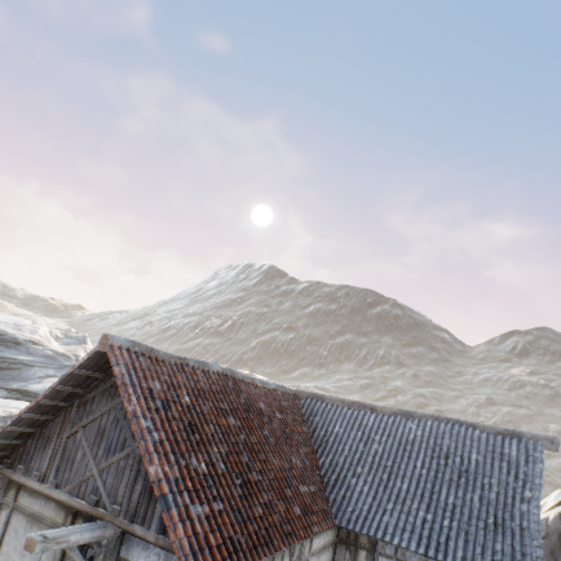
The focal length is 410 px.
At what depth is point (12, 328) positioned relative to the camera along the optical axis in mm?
23984

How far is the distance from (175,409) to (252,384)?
3.93 meters

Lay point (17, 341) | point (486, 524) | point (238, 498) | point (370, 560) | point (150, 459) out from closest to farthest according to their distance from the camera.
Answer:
1. point (150, 459)
2. point (238, 498)
3. point (486, 524)
4. point (370, 560)
5. point (17, 341)

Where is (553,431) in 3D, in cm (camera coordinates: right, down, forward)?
(4292, 2387, 5995)

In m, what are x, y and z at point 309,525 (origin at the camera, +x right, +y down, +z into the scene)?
(0.64, 5.33, 8.47)

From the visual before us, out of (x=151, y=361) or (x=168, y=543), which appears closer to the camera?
(x=168, y=543)

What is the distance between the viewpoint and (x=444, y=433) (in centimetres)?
1099

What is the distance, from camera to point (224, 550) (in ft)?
19.6

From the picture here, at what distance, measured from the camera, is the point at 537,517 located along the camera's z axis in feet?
27.8

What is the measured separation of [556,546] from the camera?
1509 cm

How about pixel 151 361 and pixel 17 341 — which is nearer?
pixel 151 361

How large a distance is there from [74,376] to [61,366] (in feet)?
55.9

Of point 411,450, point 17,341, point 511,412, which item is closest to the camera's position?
point 411,450

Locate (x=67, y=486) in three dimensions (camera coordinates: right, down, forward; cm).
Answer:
(-388, 384, 760)

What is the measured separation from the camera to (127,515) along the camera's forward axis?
22.4 ft

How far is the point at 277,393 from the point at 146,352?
532 centimetres

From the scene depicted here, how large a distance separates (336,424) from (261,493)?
4.89 metres

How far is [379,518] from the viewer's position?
933 cm

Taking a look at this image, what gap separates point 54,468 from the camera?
25.9 feet

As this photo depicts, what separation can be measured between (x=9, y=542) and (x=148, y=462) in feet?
14.9

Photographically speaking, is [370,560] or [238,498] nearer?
[238,498]

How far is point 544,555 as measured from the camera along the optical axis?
1505 centimetres

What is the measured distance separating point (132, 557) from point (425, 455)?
748 centimetres
